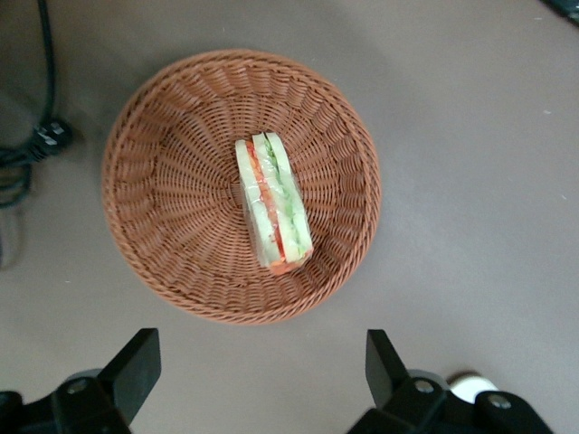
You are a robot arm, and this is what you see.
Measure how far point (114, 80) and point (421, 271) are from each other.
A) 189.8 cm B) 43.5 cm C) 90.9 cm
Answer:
B
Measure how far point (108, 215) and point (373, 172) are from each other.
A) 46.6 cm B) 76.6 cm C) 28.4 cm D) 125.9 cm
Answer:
C
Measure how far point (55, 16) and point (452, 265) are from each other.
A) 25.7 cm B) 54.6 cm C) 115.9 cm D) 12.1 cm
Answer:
B
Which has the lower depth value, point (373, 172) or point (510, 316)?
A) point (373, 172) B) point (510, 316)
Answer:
A
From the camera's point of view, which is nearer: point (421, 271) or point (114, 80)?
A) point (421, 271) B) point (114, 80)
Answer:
B
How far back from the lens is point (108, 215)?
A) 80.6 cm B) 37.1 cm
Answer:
B
